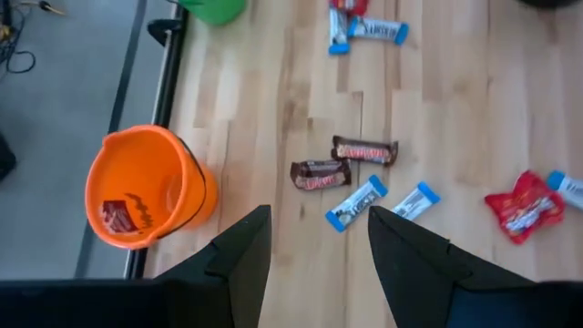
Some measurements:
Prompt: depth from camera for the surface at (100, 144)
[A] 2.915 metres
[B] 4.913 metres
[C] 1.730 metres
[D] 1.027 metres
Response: C

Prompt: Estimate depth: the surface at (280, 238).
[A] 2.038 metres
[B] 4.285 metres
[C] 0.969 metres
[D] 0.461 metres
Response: D

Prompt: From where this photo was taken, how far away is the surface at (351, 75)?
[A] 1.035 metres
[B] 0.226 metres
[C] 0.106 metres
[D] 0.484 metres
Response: D

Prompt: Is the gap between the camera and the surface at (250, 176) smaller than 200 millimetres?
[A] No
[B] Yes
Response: A

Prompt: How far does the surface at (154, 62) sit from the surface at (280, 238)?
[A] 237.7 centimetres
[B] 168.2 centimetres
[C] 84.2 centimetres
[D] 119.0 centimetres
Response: B

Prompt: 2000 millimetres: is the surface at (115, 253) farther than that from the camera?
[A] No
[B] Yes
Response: A

